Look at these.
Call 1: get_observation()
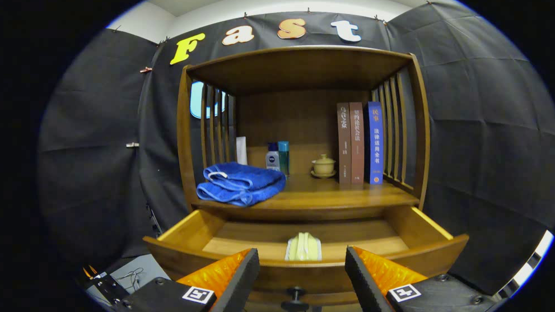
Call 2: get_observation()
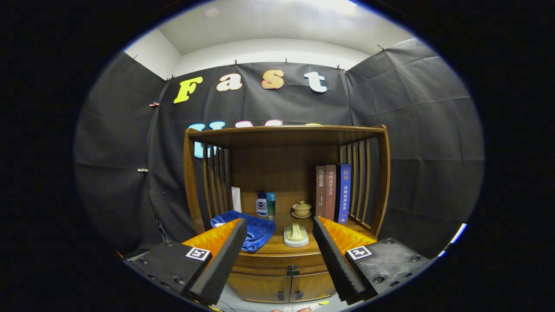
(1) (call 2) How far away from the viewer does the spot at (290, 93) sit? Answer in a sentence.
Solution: The z-distance from the camera to the spot at (290, 93) is 41.5 inches.
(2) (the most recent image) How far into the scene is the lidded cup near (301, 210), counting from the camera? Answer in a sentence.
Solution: The depth of the lidded cup near (301, 210) is 21.9 inches.
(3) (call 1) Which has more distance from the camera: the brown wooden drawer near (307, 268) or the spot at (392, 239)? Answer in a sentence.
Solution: Of the spot at (392, 239) and the brown wooden drawer near (307, 268), the one farther from the camera is the spot at (392, 239).
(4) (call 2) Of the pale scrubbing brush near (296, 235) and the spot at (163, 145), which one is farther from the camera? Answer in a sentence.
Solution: Ranking the spot at (163, 145) and the pale scrubbing brush near (296, 235) by depth, the farther comes out as the spot at (163, 145).
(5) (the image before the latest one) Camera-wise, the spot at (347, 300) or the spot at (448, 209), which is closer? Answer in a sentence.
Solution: Of the spot at (347, 300) and the spot at (448, 209), the lower depth value goes to the spot at (347, 300).
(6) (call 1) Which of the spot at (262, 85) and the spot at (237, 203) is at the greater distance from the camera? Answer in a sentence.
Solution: Between the spot at (262, 85) and the spot at (237, 203), the greater distance from the camera belongs to the spot at (262, 85).
